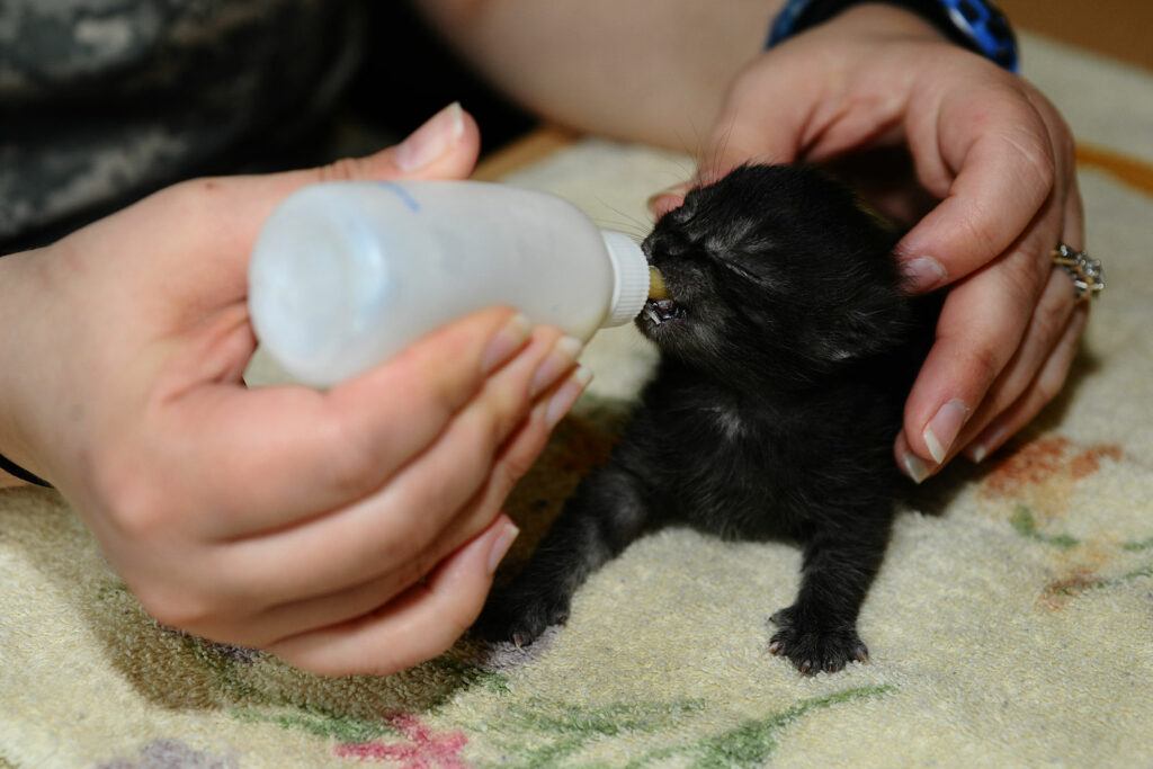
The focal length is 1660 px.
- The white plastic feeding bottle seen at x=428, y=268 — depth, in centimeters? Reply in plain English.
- I'd estimate 34.1 cm.
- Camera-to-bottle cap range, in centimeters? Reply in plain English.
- The depth is 39.1 cm.
